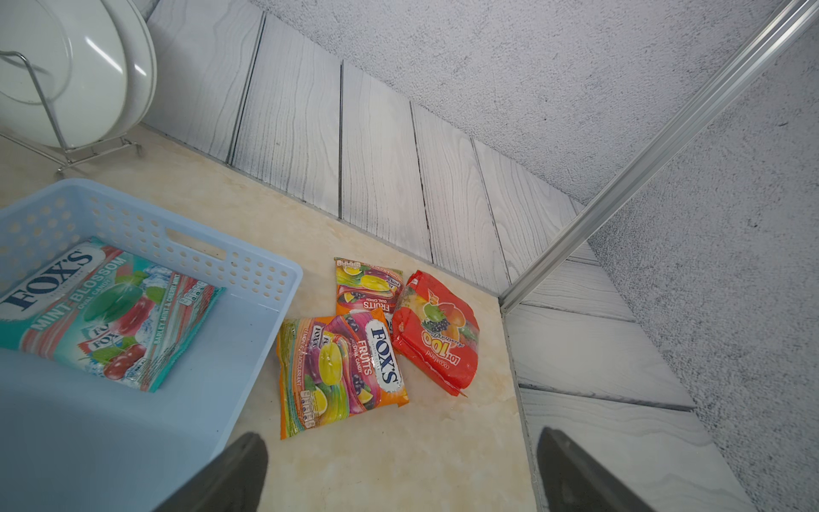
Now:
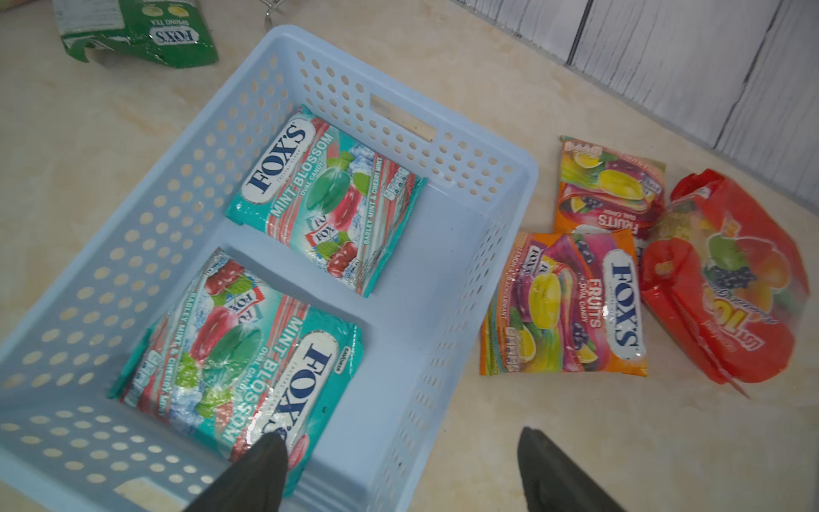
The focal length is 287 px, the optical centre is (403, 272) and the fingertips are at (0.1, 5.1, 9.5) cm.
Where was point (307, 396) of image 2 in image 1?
out of view
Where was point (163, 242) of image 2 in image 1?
out of view
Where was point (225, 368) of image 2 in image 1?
out of view
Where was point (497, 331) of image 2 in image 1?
[293, 396]
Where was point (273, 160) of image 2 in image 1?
[44, 280]
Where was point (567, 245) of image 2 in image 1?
[340, 322]
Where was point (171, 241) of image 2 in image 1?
out of view
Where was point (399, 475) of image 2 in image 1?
out of view
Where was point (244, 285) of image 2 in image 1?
out of view
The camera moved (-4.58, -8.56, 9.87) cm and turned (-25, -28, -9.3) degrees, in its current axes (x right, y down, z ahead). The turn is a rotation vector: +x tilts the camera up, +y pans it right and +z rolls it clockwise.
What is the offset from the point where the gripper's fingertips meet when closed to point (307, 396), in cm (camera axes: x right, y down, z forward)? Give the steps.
Match in image 1: out of view, so can't triangulate
Estimated depth ≈ 23.0 cm
Right of the camera ≈ -7.7 cm
Down from the camera ≈ 9.2 cm
From the fingertips = (right, down, depth) - fingertips = (-7.7, 9.2, 23.0) - (0.1, 5.1, 9.5) = (-7.8, 4.1, 13.5) cm
Would closing now pinch that exact spot? no
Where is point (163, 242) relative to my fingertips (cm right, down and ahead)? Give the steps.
Match in image 1: out of view, so can't triangulate
Estimated depth ≈ 22.7 cm
Right of the camera ≈ -19.0 cm
Down from the camera ≈ -2.2 cm
From the fingertips = (right, down, depth) - fingertips = (-19.0, -2.2, 22.7) - (0.1, 5.1, 9.5) = (-19.1, -7.3, 13.2) cm
Would closing now pinch that exact spot? no
